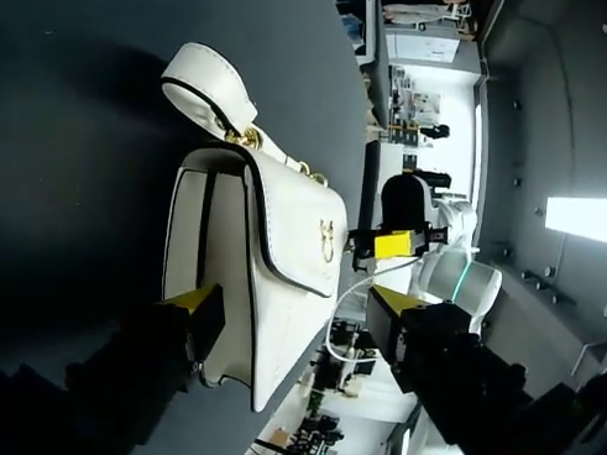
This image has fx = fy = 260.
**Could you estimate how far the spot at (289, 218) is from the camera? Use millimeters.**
I'd estimate 133mm.

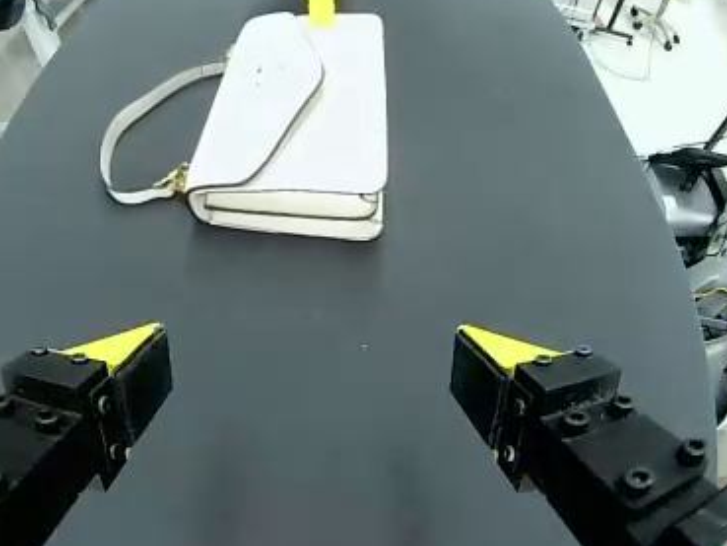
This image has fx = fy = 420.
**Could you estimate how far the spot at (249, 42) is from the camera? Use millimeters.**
I'd estimate 310mm.

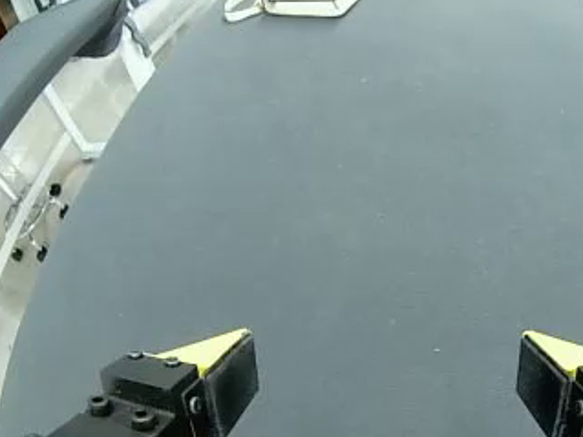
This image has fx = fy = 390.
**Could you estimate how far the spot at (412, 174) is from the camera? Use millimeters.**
I'd estimate 328mm.

